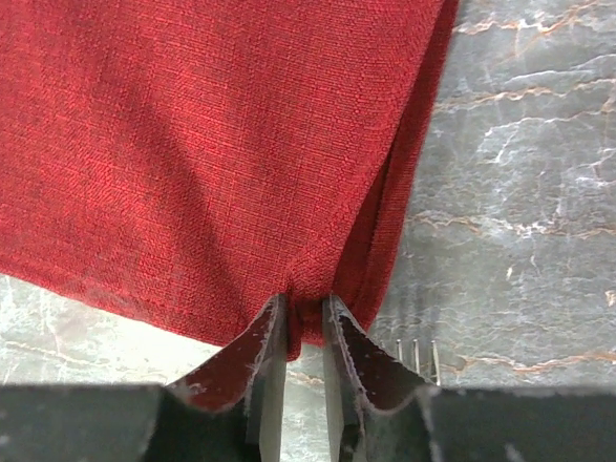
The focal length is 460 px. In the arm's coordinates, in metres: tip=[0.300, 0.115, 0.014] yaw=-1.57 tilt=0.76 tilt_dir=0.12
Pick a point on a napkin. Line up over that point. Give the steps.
Napkin: at (140, 158)
Where the gripper would land: (304, 304)
Offset right in the image: about -0.055 m
Offset up in the image: about 0.048 m
Image right, in the arm's axes = (cos(yaw), sin(yaw)) = (cos(-1.57), sin(-1.57)) = (0.001, -1.000)
Image up, in the arm's axes = (-sin(yaw), cos(yaw)) = (1.000, 0.001)
Move = offset right * image right + offset up * image up = -0.055 * (0.001, -1.000) + 0.048 * (1.000, 0.001) = (0.048, 0.055) m
New position = tip + move = (0.300, 0.115) + (0.048, 0.055) = (0.348, 0.170) m
Distance to move = sqrt(0.048^2 + 0.055^2) = 0.073 m
Already lined up (within 0.02 m)? 0.073 >= 0.02, so no
